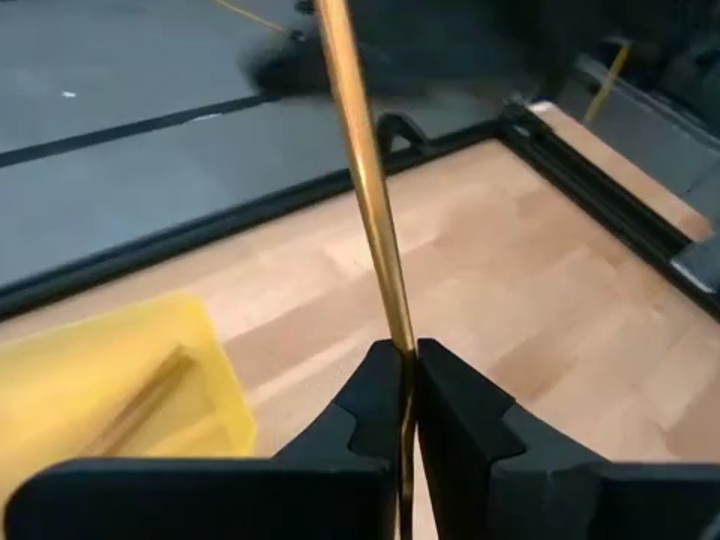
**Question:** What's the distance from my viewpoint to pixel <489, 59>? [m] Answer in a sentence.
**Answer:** Along the camera's viewing axis, pixel <489, 59> is 0.14m out.

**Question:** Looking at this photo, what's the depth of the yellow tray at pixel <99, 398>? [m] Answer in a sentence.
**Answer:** The yellow tray at pixel <99, 398> appears at a camera distance of 0.34m.

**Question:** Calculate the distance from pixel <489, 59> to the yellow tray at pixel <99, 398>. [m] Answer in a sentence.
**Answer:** From pixel <489, 59> to the yellow tray at pixel <99, 398> it is 0.34m.

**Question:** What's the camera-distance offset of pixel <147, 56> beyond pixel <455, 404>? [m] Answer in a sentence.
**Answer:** The camera's distance to pixel <147, 56> is greater than its distance to pixel <455, 404> by 2.05m.

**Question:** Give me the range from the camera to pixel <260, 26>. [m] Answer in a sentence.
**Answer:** Pixel <260, 26> appears at a camera distance of 2.54m.

